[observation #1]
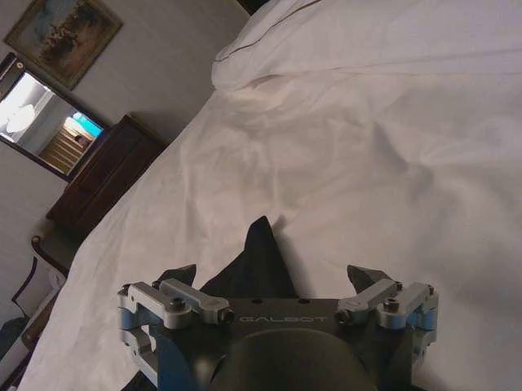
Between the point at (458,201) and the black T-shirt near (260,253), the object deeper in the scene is the black T-shirt near (260,253).
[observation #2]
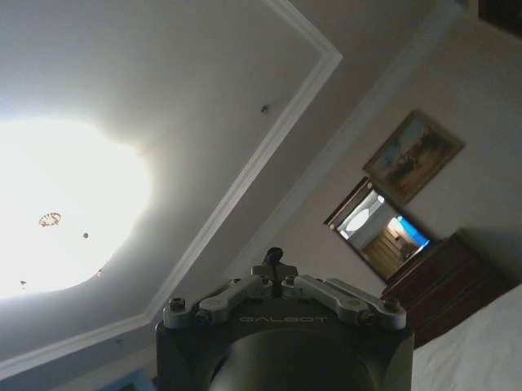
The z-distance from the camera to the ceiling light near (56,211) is 204.5 cm.
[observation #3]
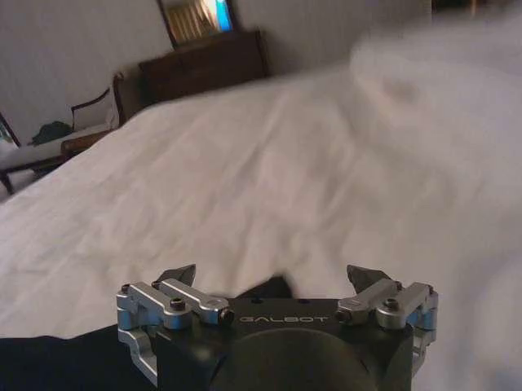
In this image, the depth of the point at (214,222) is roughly 46.7 cm.
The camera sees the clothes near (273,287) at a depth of 26.5 cm.
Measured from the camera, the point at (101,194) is 65.2 cm away.
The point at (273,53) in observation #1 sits 62.8 cm from the camera.
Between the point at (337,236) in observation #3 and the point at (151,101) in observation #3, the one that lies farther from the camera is the point at (151,101) in observation #3.
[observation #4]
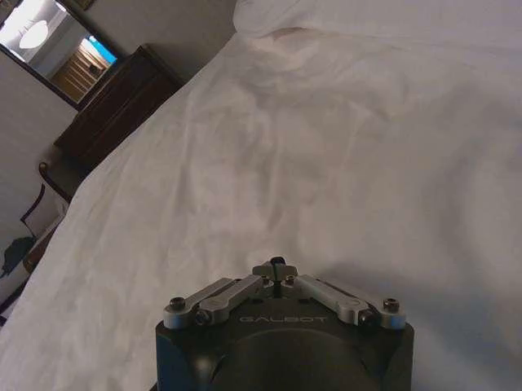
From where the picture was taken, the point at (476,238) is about 18.0 cm away.
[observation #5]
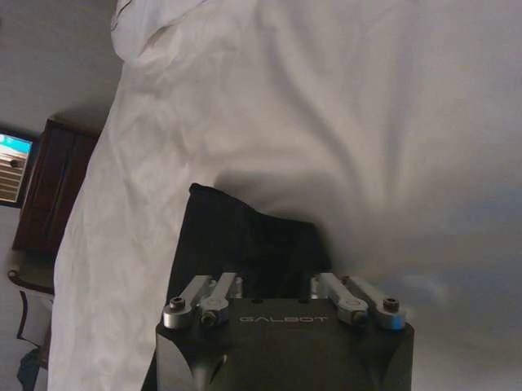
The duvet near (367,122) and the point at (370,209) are 5.5 cm apart.
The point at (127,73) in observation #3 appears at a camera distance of 280.0 cm.
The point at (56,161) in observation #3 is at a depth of 315.4 cm.
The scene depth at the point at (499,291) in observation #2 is 246.9 cm.
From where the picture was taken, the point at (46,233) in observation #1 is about 268.5 cm away.
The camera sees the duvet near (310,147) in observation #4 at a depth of 35.9 cm.
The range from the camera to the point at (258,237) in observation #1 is 34.9 cm.
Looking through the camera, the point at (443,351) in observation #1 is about 18.2 cm away.
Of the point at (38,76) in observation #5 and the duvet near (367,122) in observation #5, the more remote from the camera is the point at (38,76) in observation #5.
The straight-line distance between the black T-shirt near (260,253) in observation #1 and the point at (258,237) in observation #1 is 2.3 cm.
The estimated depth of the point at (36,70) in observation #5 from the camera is 279.3 cm.
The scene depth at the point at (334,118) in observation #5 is 21.9 cm.
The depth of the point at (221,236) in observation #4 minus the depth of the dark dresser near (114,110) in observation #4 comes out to -234.1 cm.
